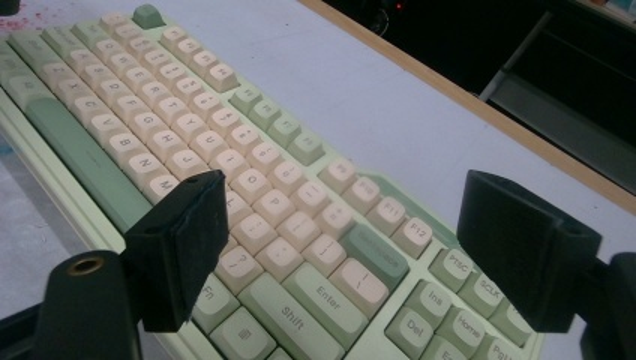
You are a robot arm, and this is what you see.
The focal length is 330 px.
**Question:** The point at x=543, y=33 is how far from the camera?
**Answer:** ~130.4 centimeters

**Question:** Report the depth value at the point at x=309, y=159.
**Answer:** ~20.5 centimeters

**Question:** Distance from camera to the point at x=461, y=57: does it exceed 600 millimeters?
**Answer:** yes

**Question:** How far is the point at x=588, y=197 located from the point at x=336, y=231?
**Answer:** ~31.1 centimeters

